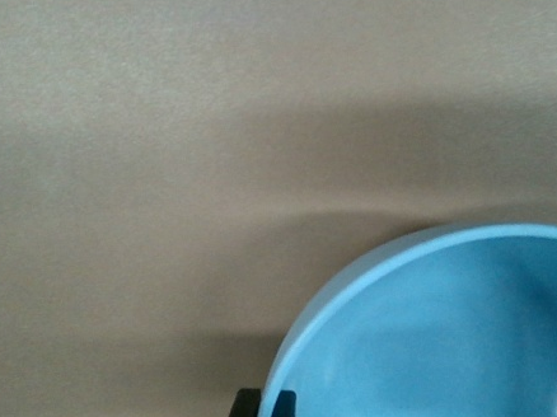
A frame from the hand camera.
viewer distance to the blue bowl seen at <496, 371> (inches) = 6.8
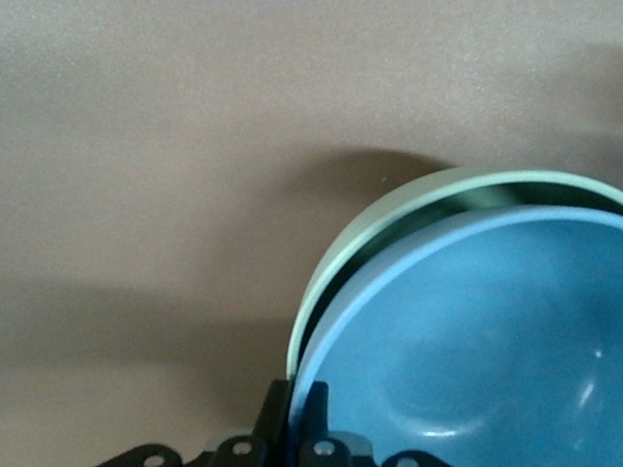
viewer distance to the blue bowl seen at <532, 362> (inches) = 7.0
